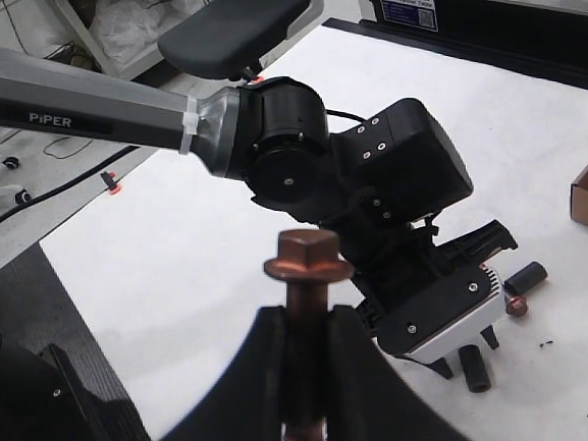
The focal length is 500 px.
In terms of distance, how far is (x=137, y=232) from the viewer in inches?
27.12

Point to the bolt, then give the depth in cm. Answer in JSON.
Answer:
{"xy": [307, 306], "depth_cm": 10.4}

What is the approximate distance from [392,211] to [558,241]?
24.7cm

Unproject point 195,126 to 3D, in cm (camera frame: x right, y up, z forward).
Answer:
(-6.0, 5.7, 30.5)

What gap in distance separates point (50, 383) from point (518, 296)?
0.477 meters

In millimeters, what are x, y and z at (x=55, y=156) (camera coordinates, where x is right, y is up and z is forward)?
(-1099, 298, 2342)

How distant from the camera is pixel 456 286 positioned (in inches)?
12.18

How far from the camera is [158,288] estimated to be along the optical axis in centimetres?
61.0

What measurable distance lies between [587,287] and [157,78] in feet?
7.500

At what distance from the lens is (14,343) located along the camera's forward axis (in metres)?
0.534

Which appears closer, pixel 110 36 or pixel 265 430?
pixel 265 430

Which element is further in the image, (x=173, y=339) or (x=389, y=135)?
(x=173, y=339)

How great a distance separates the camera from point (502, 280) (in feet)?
1.532

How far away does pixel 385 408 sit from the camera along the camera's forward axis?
0.077m

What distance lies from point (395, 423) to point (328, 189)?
0.238 meters

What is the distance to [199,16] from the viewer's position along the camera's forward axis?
68.56 inches

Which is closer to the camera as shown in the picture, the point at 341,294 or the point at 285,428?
the point at 285,428

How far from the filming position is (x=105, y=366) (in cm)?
56.6
